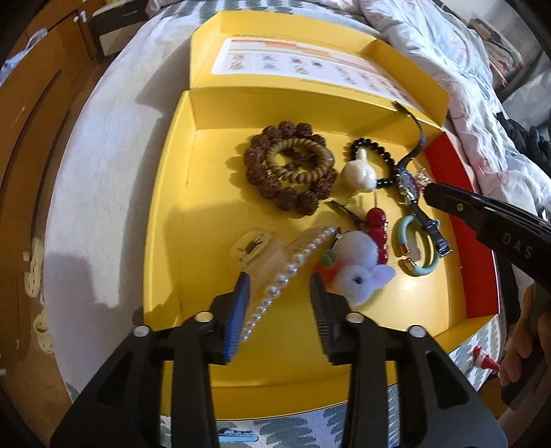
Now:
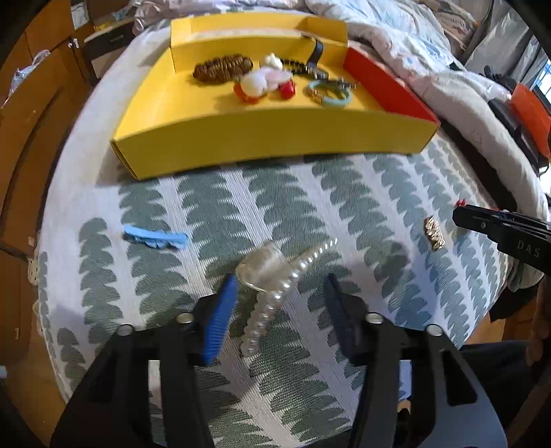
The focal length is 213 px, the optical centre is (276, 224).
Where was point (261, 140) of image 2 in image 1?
[346, 383]
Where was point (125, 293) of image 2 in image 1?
out of view
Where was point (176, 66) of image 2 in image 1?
[198, 120]
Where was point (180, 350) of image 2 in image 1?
on the gripper
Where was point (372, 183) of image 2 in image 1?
hidden
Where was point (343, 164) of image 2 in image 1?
hidden
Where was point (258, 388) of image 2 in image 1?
out of view
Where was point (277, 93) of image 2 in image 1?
hidden
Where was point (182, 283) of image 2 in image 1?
out of view
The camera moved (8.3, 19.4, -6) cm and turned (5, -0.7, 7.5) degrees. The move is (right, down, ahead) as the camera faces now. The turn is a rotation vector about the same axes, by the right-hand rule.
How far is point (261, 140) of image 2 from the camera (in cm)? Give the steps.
In image 1: (346, 383)
Lens distortion: too large to triangulate
Depth by eye ≈ 17.0 cm
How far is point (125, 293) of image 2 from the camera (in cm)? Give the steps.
In image 1: out of view, so can't triangulate
Depth by eye ≈ 13.4 cm
